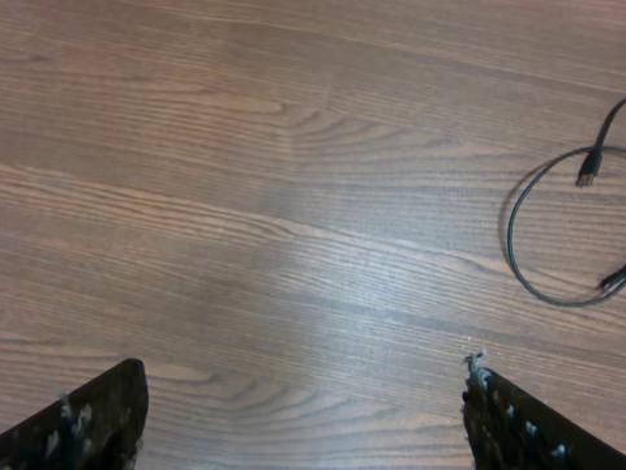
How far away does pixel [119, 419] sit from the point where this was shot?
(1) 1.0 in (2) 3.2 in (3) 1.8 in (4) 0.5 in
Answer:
(2)
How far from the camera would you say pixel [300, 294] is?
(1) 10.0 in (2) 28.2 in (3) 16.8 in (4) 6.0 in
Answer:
(3)
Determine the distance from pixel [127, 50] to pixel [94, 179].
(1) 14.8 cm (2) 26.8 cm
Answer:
(1)
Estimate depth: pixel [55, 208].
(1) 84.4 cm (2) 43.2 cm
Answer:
(2)
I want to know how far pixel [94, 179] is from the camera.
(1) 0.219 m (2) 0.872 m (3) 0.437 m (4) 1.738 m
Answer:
(3)
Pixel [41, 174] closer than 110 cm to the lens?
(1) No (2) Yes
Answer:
(2)
